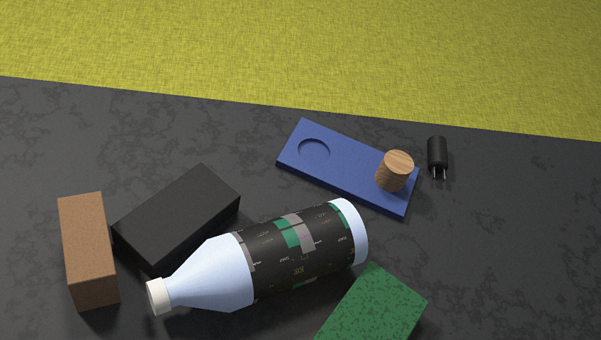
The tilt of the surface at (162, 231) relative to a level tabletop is 0 degrees.
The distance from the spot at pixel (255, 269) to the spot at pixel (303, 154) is 20.0 cm.
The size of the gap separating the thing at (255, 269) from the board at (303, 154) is 4.4 cm.
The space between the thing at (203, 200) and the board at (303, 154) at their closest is 7.6 cm.
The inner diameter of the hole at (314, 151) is 4.0 cm.
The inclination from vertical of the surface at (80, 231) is 90 degrees.
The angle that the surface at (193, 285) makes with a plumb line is 53 degrees.
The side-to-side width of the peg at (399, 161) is 3.5 cm.
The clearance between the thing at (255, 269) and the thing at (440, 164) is 14.8 cm.
